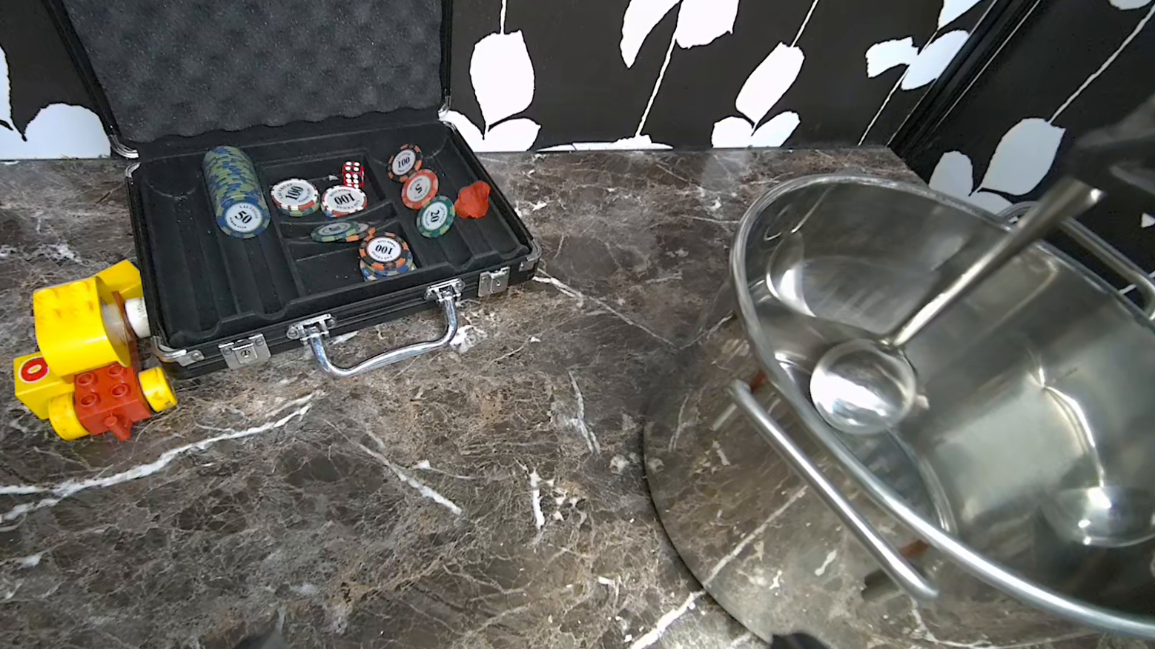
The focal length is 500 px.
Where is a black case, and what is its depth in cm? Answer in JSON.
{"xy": [244, 298], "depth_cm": 37.6}
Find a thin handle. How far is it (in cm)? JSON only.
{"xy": [768, 427], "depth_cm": 21.4}
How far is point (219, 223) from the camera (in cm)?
40.3
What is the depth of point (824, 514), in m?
0.22
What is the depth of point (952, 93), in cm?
72.1
